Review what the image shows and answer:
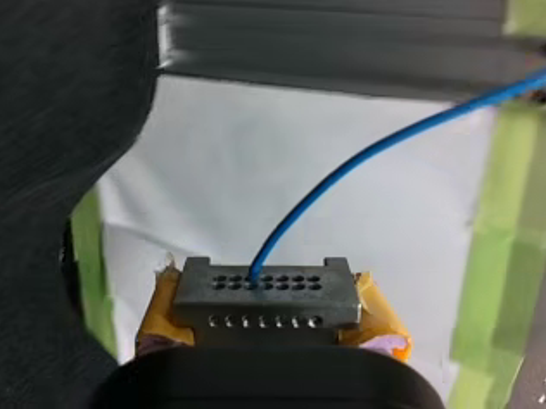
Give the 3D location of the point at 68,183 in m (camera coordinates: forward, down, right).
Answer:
(0.465, -0.019, -0.184)

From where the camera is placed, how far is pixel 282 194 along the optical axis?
0.451 m

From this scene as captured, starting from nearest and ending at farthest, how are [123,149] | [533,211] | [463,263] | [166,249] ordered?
[533,211] → [463,263] → [123,149] → [166,249]

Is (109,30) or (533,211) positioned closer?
(533,211)

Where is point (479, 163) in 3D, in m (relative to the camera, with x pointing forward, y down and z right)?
(0.366, -0.029, 0.143)

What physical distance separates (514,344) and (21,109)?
1.317ft

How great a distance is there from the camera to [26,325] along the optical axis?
21.94 inches

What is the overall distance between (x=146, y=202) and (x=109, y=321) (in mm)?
184

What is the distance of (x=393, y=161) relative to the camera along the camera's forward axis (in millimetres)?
394

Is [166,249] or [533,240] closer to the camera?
[533,240]

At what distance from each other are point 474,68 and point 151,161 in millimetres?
304

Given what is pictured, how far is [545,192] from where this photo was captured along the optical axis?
353mm

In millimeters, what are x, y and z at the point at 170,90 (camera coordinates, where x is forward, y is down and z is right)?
(471, -103, -93)

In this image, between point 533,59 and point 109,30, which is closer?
point 533,59

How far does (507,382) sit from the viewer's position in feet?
1.340

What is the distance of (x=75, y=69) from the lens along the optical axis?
405 mm

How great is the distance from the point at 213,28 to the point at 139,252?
25.5cm

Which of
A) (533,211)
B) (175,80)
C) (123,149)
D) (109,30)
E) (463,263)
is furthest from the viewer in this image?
(123,149)

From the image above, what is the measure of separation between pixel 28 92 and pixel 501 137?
1.082 feet

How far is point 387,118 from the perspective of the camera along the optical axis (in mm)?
385

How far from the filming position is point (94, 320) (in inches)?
25.12

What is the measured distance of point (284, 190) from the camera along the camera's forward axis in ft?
1.470

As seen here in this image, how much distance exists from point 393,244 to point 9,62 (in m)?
0.308
